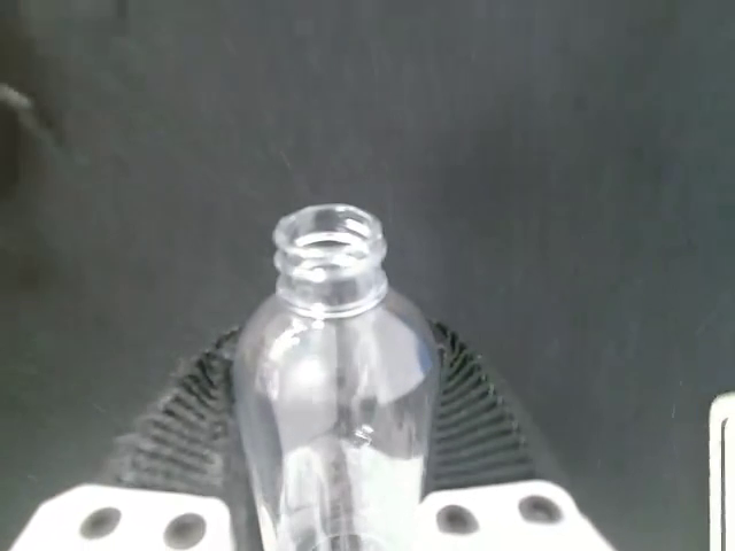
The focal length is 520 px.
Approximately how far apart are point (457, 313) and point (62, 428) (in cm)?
17.6

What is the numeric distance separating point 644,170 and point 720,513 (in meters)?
0.174

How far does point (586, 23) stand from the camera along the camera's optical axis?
8.72 inches

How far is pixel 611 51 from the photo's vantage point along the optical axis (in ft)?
0.735

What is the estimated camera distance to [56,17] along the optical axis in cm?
20.0

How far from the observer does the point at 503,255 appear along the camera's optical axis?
230 mm

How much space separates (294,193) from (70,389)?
0.126 meters

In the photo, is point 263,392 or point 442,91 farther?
point 442,91

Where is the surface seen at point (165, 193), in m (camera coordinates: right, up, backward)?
(-0.079, 0.030, -0.213)

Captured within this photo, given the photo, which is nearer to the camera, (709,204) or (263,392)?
(263,392)

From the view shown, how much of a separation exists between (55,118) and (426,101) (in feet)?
0.484

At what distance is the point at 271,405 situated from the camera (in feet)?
0.354

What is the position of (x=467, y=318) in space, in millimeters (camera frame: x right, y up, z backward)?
(48, -23, -233)

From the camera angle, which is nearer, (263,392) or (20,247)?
(263,392)

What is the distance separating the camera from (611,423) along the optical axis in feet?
0.804

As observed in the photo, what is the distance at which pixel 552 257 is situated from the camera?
0.233 m

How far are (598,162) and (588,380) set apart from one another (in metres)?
0.099

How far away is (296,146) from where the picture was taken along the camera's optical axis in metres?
0.215

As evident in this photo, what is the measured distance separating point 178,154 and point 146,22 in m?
0.051

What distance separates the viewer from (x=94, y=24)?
0.661 ft

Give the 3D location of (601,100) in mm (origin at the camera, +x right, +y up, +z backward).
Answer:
(104, 72, -226)
